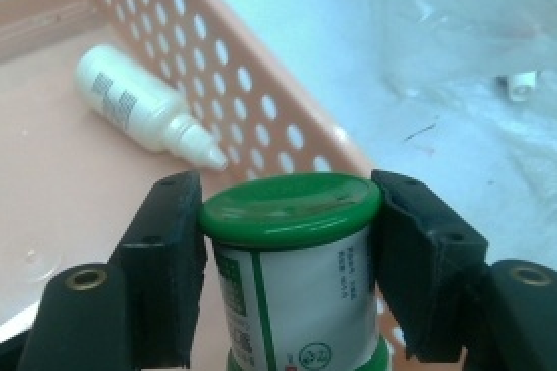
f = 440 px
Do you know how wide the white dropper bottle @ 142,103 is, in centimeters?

Approximately 2.9 centimeters

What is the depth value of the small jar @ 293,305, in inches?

Approximately 3.6 inches

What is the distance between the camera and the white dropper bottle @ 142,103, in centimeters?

Approximately 19.6 centimeters

